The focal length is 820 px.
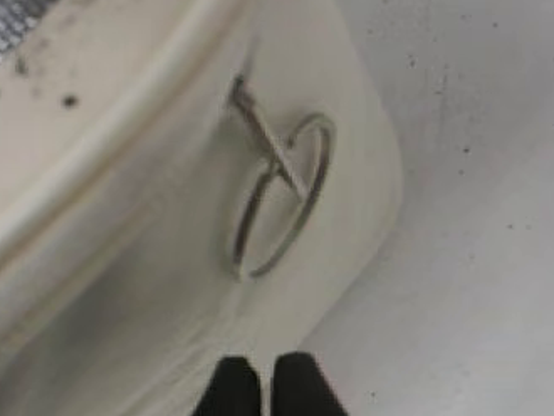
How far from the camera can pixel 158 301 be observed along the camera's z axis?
11.6 centimetres

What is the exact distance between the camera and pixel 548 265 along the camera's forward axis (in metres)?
0.199

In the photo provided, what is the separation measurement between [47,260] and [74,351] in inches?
1.05

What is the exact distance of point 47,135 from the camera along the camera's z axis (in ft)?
0.265

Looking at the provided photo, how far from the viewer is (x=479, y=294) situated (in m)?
0.201

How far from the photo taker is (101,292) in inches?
4.00

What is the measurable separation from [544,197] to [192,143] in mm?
137

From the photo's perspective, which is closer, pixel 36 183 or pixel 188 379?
pixel 36 183

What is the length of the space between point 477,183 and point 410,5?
0.052 metres

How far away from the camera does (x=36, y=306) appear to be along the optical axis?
0.087m

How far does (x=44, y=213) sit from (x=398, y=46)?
0.156m

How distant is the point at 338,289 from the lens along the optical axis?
20.3 cm

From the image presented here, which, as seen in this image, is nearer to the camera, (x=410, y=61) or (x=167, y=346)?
(x=167, y=346)

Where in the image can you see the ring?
[279, 208]

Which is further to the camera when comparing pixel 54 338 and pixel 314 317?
pixel 314 317

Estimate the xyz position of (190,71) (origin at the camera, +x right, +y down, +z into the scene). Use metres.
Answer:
(-0.008, -0.013, 0.081)

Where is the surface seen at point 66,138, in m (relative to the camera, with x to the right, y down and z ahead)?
(-0.020, -0.007, 0.080)

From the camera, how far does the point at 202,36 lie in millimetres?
80
